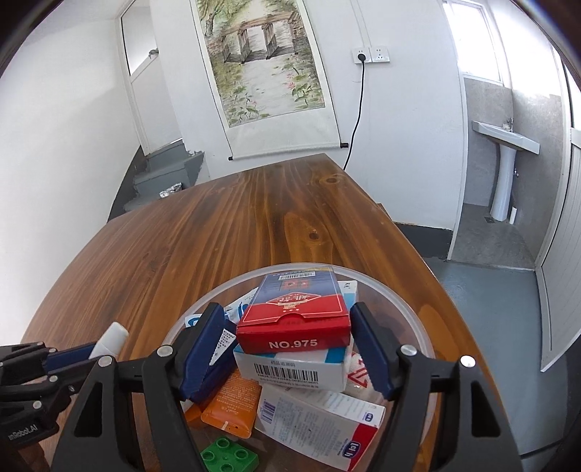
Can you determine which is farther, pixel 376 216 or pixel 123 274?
pixel 123 274

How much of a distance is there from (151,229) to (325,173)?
0.461m

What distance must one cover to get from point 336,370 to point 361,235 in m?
0.225

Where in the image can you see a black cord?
(362, 85)

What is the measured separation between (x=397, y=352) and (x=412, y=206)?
119.8 centimetres

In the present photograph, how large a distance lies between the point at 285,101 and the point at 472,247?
4.921 ft

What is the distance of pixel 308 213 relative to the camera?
1.206 feet

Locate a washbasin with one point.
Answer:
[504, 145]

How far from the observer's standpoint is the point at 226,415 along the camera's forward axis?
0.353ft

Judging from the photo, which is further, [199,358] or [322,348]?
[322,348]

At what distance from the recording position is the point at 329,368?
9.2cm

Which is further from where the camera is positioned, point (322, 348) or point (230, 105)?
point (230, 105)

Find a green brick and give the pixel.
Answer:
(228, 455)

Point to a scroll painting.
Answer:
(261,73)

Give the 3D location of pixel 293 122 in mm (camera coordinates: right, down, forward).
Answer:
(37, -674, 1069)

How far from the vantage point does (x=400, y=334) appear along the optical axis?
141mm

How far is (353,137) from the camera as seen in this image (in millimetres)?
981

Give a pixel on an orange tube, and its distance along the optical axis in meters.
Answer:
(232,403), 0.115 meters

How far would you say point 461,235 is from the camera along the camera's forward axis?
1.241 metres

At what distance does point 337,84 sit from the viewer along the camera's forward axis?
2.749 feet

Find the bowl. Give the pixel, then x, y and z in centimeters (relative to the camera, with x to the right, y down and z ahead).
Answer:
(406,309), at (9.1, 4.6, 14.7)

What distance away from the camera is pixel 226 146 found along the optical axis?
4.407 feet

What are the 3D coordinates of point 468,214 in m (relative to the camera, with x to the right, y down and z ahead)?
(1.534, -0.282, 1.402)
